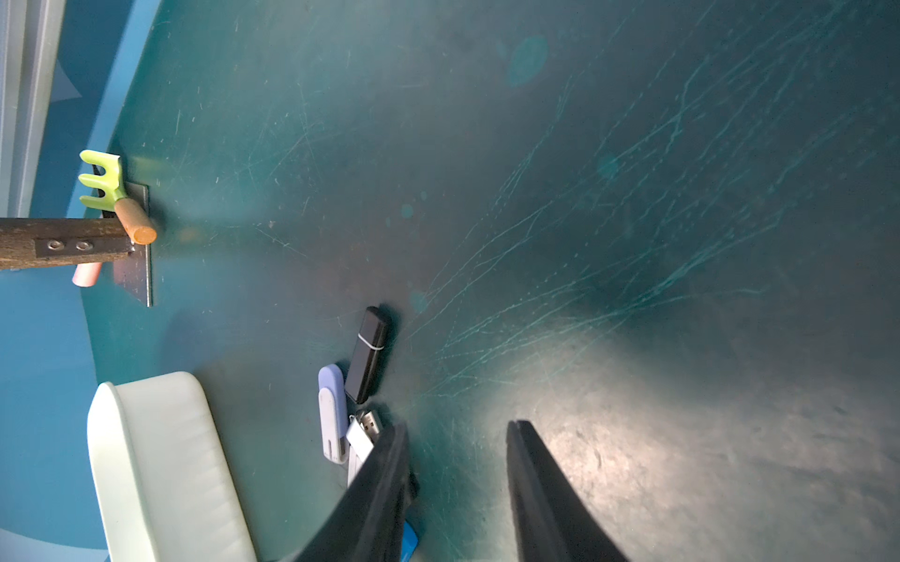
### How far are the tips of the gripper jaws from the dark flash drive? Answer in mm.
Around 99 mm to the dark flash drive.

